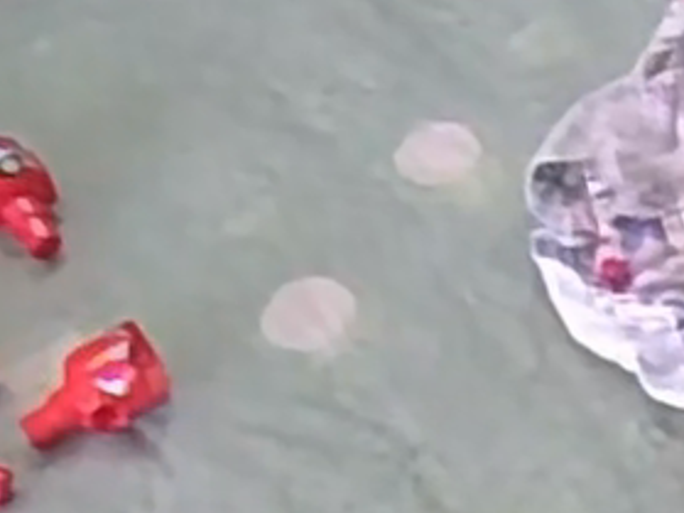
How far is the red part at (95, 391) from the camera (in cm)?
30.8
